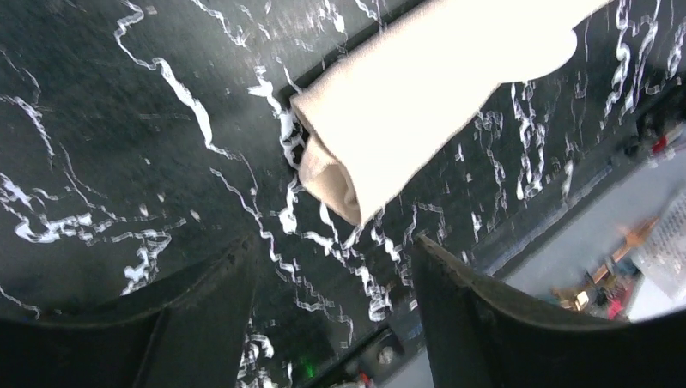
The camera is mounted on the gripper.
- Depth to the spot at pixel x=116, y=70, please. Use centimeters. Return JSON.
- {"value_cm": 16.5}
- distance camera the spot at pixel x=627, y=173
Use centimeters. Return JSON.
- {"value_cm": 53.7}
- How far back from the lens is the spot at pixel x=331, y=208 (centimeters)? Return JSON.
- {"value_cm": 26.3}
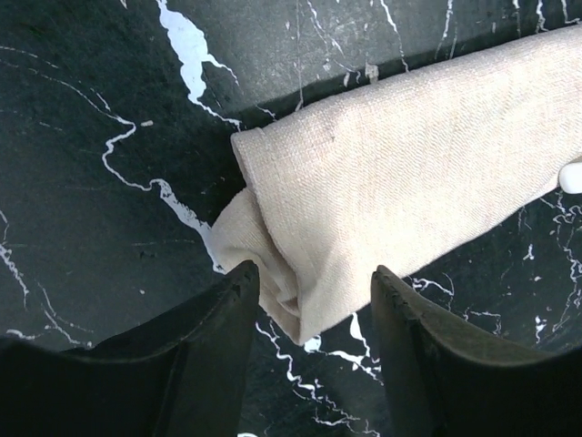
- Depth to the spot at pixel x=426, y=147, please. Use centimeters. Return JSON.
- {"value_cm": 14.9}
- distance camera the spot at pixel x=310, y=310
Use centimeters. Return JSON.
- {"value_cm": 16.1}
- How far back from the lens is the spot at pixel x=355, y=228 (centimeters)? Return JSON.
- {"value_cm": 15.8}
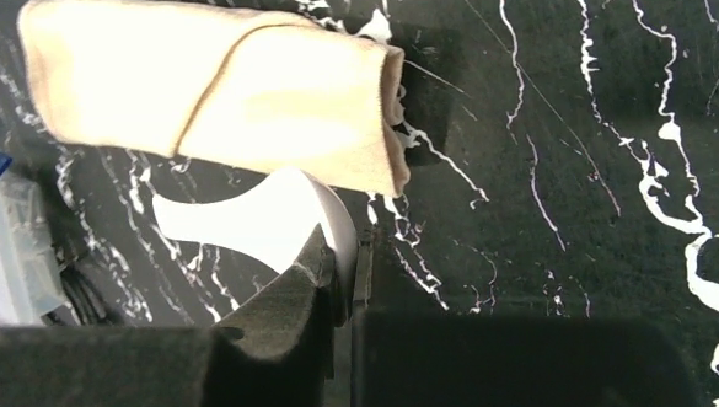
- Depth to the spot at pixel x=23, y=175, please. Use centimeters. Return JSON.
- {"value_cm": 50.3}
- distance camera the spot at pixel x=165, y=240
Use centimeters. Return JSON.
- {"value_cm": 41.4}
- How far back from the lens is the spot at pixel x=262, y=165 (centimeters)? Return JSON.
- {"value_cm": 28.0}
